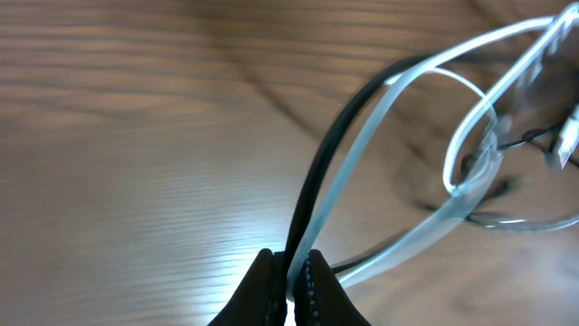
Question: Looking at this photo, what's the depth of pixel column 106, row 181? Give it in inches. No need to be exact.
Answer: Approx. 9 inches

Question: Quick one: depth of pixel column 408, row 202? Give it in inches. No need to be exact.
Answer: Approx. 11 inches

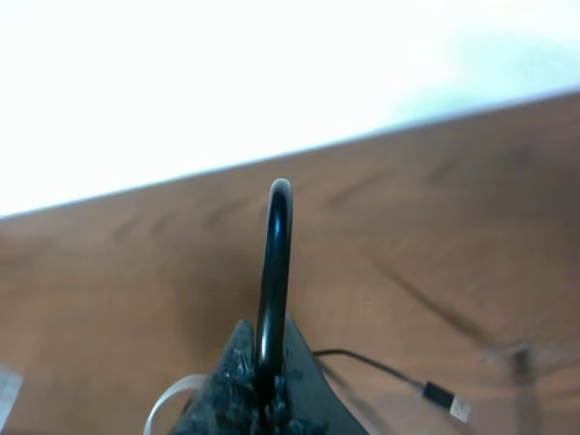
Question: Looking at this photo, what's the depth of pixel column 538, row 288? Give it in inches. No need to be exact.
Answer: Approx. 17 inches

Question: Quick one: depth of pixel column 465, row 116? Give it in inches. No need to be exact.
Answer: Approx. 22 inches

